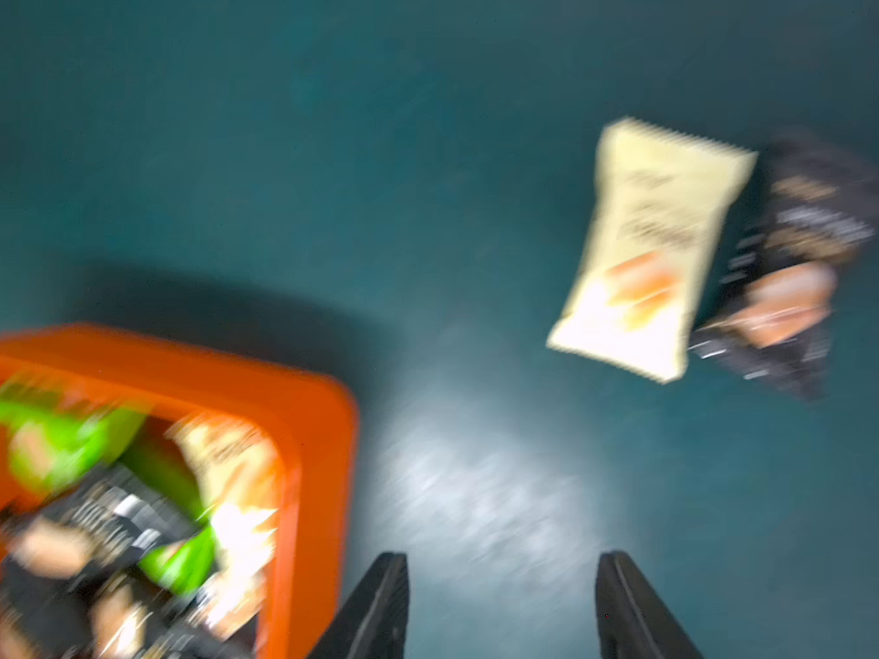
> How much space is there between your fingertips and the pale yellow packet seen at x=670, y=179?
6.3 inches.
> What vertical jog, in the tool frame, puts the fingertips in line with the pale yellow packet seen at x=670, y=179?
Up 2.5 inches.
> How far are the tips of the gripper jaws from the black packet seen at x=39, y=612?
9.9 inches.
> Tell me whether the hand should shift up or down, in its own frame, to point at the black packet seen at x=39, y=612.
Down.
